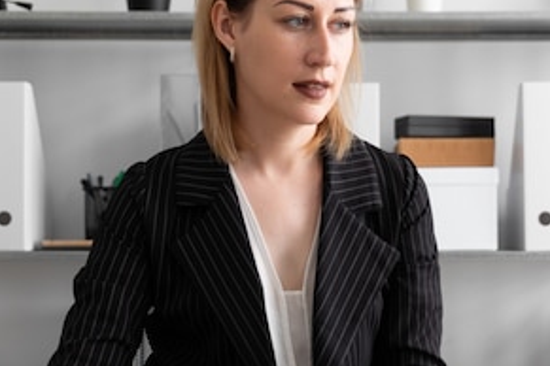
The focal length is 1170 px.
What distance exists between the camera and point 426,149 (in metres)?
2.61

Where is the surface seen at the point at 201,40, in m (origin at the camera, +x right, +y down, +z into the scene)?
(-0.11, -0.22, 1.82)

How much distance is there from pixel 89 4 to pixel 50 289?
713mm

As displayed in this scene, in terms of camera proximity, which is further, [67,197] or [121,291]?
[67,197]

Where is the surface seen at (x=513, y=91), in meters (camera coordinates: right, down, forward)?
(0.59, -0.23, 2.89)

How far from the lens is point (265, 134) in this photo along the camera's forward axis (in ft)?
5.80

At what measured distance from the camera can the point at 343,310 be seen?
1.62 metres

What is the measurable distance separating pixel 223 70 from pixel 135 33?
1.09 metres

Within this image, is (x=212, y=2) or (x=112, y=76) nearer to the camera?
(x=212, y=2)

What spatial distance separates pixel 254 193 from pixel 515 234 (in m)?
1.10

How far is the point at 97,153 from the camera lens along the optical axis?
2890 millimetres

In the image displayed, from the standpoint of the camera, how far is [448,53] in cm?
289

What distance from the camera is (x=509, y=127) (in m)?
2.86

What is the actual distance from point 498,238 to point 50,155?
111 centimetres

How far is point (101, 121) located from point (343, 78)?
1.23 m

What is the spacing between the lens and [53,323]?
9.52 feet

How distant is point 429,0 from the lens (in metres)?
2.66

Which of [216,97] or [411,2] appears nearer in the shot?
[216,97]

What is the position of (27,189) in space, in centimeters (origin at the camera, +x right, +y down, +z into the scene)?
(-54, 1, 257)

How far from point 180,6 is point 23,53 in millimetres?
415

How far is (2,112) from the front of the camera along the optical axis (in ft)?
8.41
